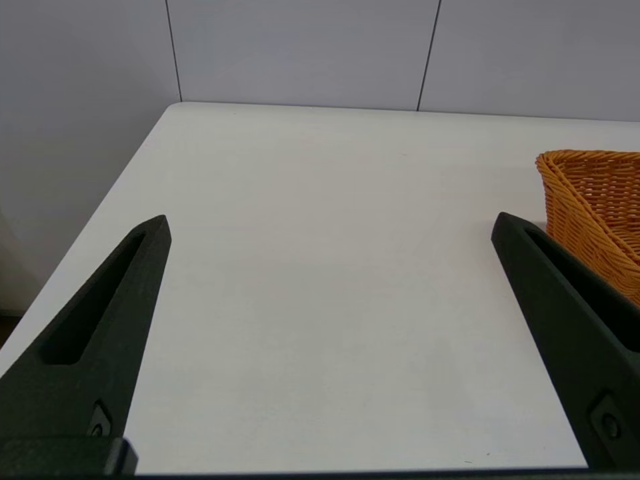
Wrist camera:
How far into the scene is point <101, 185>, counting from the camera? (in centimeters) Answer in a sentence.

In this image, the depth of point <101, 185> is roughly 79.3 cm.

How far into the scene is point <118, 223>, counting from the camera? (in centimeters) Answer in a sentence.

In this image, the depth of point <118, 223> is roughly 44.1 cm.

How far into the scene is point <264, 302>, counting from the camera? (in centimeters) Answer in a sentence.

In this image, the depth of point <264, 302> is roughly 37.6 cm.

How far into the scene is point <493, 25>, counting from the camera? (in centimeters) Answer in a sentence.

In this image, the depth of point <493, 25> is roughly 63.8 cm.

